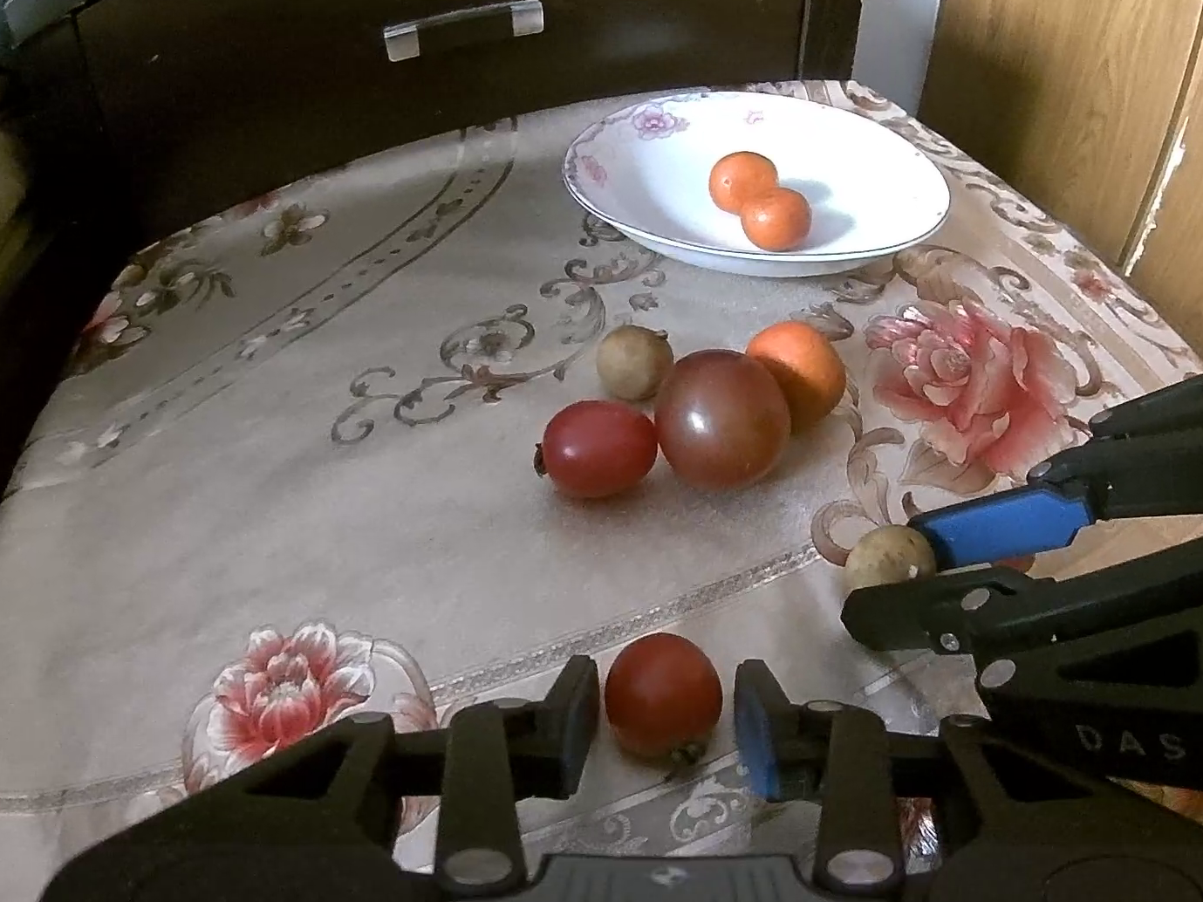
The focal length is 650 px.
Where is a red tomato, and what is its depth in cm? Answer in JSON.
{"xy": [597, 450], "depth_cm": 18.9}
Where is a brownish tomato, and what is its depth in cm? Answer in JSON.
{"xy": [664, 699], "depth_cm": 14.3}
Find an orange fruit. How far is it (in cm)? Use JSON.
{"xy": [804, 364], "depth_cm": 19.7}
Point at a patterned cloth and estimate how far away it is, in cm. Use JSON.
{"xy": [276, 513], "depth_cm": 19.6}
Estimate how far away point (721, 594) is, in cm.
18.6
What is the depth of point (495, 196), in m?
0.311
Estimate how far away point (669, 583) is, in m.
0.188
